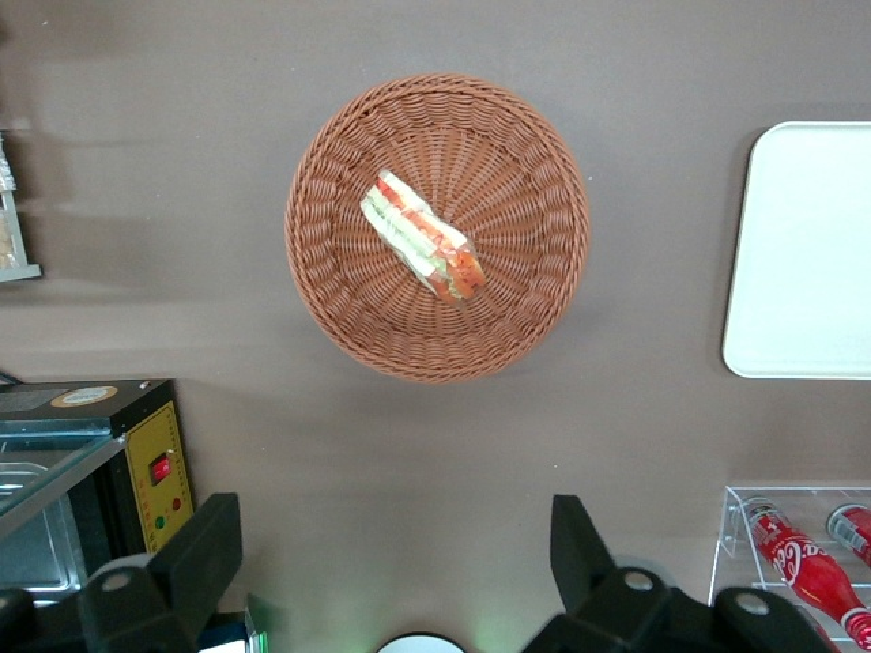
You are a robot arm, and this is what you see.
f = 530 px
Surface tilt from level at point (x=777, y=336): 1 deg
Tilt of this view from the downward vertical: 14 deg
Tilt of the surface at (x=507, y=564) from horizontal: 0 deg
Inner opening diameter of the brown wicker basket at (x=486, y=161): 275 millimetres
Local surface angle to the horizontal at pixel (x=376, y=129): 56 deg
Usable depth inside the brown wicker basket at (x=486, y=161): 49 millimetres
